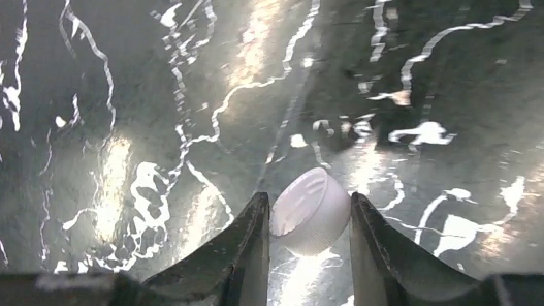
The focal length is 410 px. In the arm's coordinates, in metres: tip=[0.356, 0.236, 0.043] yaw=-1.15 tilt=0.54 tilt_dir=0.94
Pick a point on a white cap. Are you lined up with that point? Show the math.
White cap: pixel (311, 211)
Spot straight below the gripper: (312, 198)
Error right in the picture ~ 0.004 m
Error up in the picture ~ 0.005 m, ignoring height (the point only appears below the landing spot because of the viewpoint)
Picture right, in the arm's axes = (cos(yaw), sin(yaw)) = (cos(-1.15), sin(-1.15)) = (0.408, -0.913)
Picture up, in the arm's axes = (-sin(yaw), cos(yaw)) = (0.913, 0.408)
Move = error right * picture right + error up * picture up = 0.004 * (0.408, -0.913) + 0.005 * (0.913, 0.408) = (0.006, -0.002) m
Goal = tip + move = (0.356, 0.236) + (0.006, -0.002) = (0.362, 0.234) m
Length of the move = sqrt(0.006**2 + (-0.002)**2) = 0.006 m
Lined up (within 0.02 m)? 0.006 < 0.02, so yes
